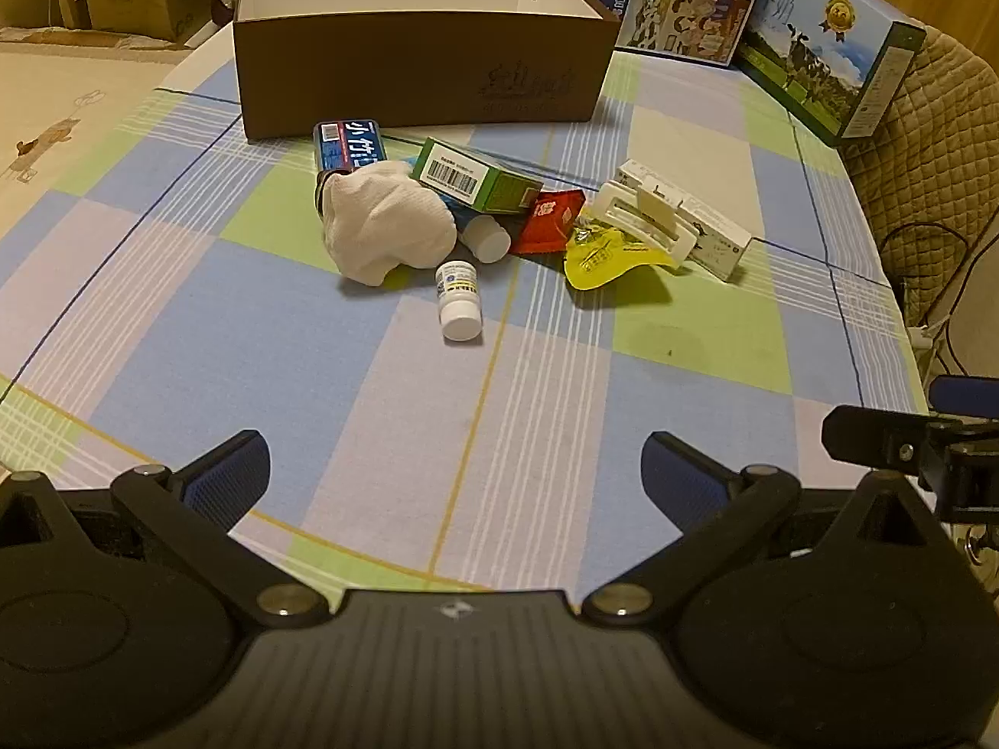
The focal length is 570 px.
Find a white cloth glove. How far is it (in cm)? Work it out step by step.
Location: (382, 220)
Endpoints: (324, 240), (442, 202)
Apparent size = sqrt((442 - 324)^2 + (240 - 202)^2) = 124 px
True size: about 7.8 cm
Distance from the camera = focal length * true size / apparent size = 570 * 7.8 / 124 = 35.9 cm
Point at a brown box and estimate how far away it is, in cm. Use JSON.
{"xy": [395, 30], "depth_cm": 42.1}
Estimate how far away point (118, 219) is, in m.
0.393
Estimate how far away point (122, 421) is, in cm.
29.0
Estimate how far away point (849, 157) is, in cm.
72.4
